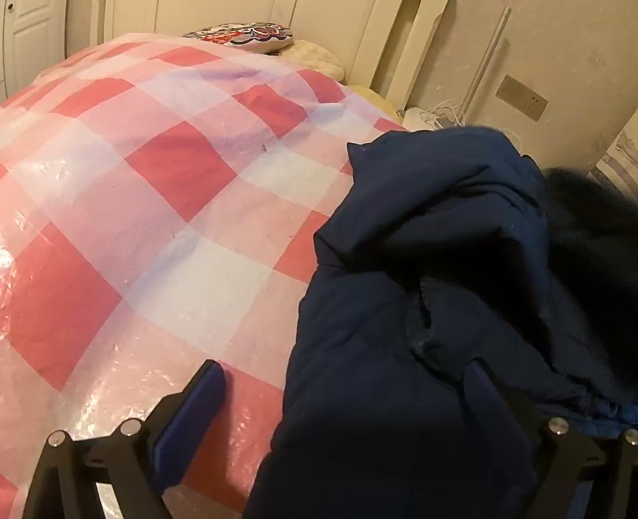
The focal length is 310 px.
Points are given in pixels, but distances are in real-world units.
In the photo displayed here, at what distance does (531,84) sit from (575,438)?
1.098 m

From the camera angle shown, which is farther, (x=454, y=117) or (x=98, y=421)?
(x=454, y=117)

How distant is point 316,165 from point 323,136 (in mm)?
50

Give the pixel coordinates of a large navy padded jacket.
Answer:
(425, 350)

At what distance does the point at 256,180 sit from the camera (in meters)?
0.203

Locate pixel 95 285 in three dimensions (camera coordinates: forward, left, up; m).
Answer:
(0.116, 0.106, -0.010)

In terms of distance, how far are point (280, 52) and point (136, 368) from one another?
850mm

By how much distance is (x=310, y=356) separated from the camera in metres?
0.119

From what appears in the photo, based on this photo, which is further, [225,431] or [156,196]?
[156,196]

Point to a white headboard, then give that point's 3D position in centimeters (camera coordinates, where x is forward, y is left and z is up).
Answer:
[325, 18], at (75.8, -0.2, 77.5)

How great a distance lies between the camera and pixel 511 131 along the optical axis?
2.749 feet

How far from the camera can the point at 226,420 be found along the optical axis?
108 mm

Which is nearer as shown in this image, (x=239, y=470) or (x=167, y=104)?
(x=239, y=470)

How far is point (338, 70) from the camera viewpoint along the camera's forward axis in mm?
805

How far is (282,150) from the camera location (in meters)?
0.233

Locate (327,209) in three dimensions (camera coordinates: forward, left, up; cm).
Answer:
(20.2, -0.6, 3.3)

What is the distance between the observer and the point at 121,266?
0.128 metres

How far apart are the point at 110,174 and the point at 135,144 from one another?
0.092 feet

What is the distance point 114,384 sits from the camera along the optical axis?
0.102 meters
